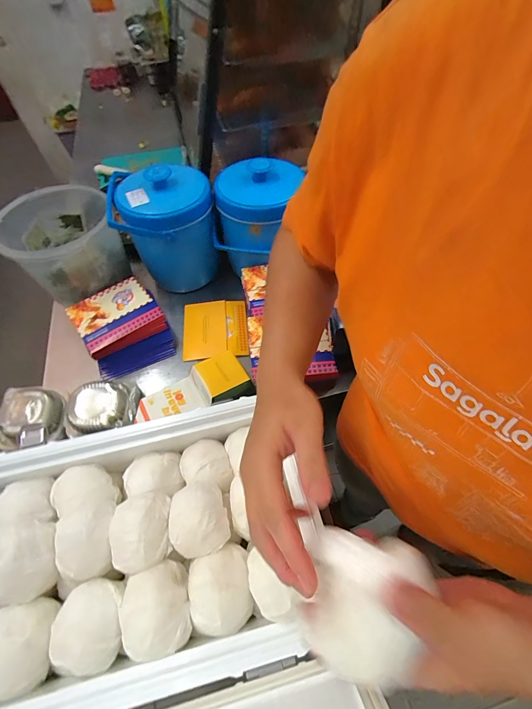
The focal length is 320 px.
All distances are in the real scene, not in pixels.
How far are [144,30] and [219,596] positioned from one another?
7.755 ft

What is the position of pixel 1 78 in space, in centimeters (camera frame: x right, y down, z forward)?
(-145.6, -152.6, 177.1)

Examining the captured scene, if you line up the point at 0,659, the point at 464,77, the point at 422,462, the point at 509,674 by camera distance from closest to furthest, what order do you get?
the point at 464,77
the point at 509,674
the point at 422,462
the point at 0,659

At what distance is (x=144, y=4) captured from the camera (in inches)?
62.87

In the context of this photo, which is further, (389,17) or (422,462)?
(422,462)

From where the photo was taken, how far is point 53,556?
0.422 metres

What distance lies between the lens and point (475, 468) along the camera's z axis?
25.4 centimetres

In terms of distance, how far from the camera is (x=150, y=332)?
2.455 feet

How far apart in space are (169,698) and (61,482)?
304 millimetres

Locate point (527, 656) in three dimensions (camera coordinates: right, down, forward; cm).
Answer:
(16.8, 19.5, 20.7)

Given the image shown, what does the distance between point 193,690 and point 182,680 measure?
0.016m

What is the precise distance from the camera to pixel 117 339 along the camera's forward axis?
0.705 m

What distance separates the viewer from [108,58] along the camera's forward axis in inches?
64.98

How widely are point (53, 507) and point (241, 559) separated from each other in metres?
0.288

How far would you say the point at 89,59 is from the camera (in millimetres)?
1832

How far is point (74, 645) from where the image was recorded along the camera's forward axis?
37.1 cm

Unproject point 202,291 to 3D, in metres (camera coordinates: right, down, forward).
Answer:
(-0.177, -0.177, 0.899)

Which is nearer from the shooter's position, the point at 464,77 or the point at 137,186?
the point at 464,77

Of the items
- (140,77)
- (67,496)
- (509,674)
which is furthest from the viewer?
(140,77)

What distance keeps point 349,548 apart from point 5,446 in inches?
26.59

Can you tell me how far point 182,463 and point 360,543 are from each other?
0.337 meters

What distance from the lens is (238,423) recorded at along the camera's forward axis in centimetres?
52.5

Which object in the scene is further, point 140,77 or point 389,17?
point 140,77
